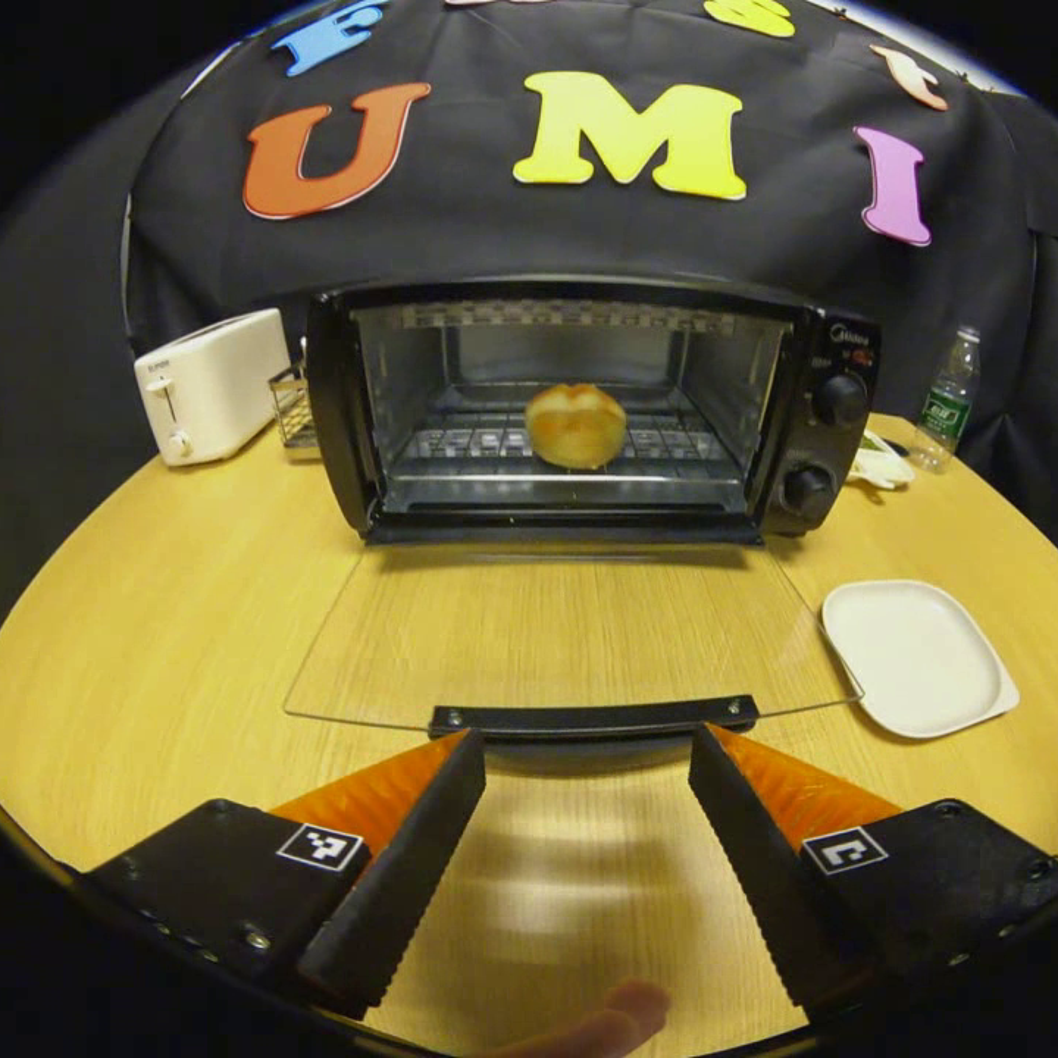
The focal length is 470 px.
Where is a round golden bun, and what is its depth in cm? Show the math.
Position in the image: (575, 425)
Edge pixels: (526, 427), (626, 427)
Span in the image = 626 - 526 = 100 px
Actual span: about 6.4 cm
Distance from the camera = focal length * actual span / span in the image = 470 * 6.4 / 100 = 30.1 cm
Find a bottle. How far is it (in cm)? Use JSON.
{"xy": [948, 398], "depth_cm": 39.6}
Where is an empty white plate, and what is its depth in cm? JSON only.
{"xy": [917, 675], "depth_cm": 23.1}
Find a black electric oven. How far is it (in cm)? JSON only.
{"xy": [839, 426], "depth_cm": 25.1}
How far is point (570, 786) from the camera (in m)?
0.18
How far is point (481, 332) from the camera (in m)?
0.41
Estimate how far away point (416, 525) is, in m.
0.29
